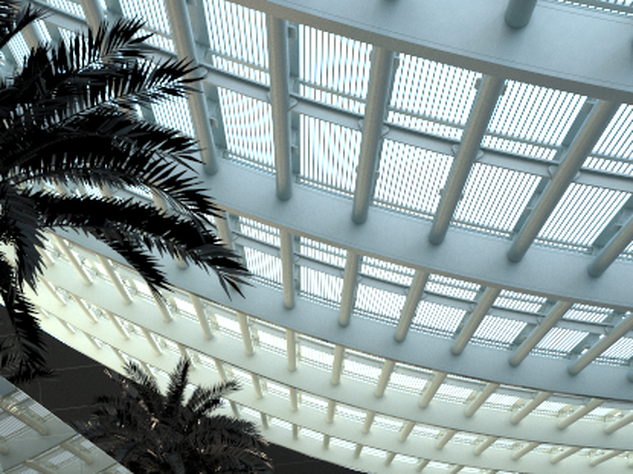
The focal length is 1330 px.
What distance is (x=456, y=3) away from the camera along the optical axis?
1073 centimetres

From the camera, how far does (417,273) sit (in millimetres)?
18164

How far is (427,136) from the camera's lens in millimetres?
13785

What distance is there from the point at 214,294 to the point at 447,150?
9.48 meters

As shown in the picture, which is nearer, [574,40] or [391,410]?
[574,40]

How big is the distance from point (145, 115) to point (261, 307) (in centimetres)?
635

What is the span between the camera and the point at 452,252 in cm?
1651

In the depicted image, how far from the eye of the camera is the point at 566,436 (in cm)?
2807

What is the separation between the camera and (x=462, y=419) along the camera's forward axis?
28.1m

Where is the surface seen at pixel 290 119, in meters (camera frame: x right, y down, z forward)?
(-0.30, -1.24, 15.15)

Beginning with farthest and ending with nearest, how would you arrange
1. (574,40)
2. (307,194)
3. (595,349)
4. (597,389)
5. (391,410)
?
(391,410), (597,389), (595,349), (307,194), (574,40)

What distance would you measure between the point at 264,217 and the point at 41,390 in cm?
2609

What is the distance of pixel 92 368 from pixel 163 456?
43.5 feet

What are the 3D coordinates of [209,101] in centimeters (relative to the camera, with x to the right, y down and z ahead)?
(-121, -148, 1544)

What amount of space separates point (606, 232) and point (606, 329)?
12.3ft

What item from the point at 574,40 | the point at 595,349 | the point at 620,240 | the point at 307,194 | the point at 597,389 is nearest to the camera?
the point at 574,40

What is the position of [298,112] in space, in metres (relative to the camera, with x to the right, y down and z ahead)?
(-0.20, -1.21, 13.86)

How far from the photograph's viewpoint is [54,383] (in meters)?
41.1

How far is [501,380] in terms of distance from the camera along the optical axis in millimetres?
22233

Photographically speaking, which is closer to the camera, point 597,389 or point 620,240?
point 620,240

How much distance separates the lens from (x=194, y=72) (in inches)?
541

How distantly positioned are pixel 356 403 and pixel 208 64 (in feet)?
50.3
